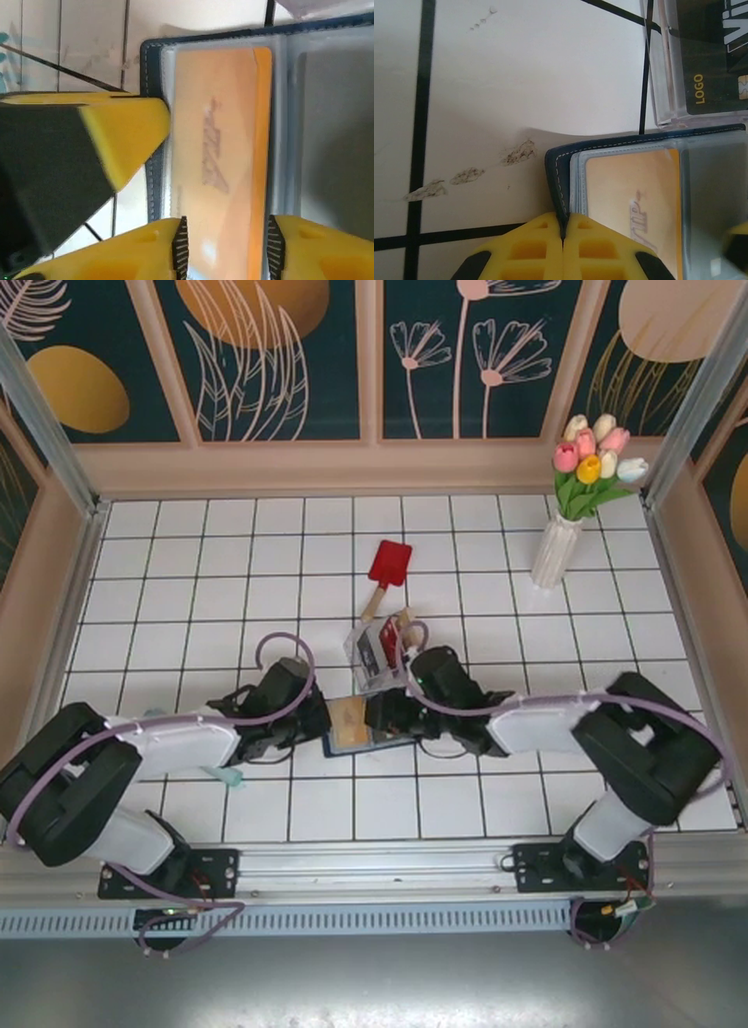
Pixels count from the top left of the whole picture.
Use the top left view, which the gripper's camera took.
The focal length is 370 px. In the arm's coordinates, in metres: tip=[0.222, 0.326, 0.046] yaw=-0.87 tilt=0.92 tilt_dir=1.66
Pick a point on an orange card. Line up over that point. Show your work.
Orange card: at (220, 144)
Going straight down, the gripper lands at: (310, 207)
Error right in the picture ≈ -0.030 m
Error up in the picture ≈ 0.019 m
Picture right, in the arm's axes = (cos(yaw), sin(yaw)) = (cos(-0.87), sin(-0.87)) = (0.645, -0.764)
Picture up, in the arm's axes = (-sin(yaw), cos(yaw)) = (0.764, 0.645)
Move = error right × picture right + error up × picture up = -0.030 × (0.645, -0.764) + 0.019 × (0.764, 0.645) = (-0.005, 0.035) m
Goal = tip + move = (0.222, 0.326) + (-0.005, 0.035) = (0.217, 0.361) m
Length of the move = √((-0.005)² + 0.035²) = 0.035 m
Lined up already (within 0.02 m)? 0.035 ≥ 0.02, so no
